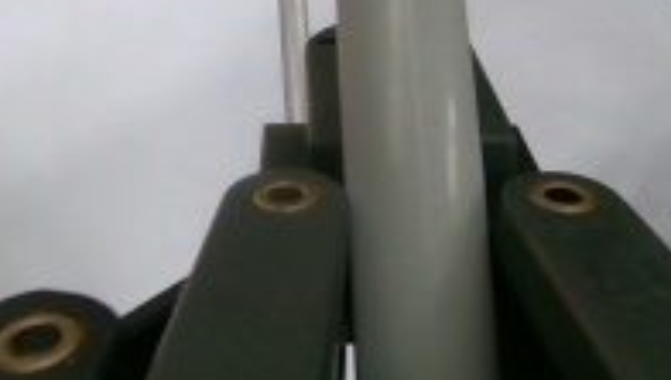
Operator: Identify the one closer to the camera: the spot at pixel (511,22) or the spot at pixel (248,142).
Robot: The spot at pixel (248,142)
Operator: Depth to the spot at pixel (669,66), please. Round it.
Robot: 51 centimeters
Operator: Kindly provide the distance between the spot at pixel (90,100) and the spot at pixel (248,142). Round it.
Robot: 8 centimeters
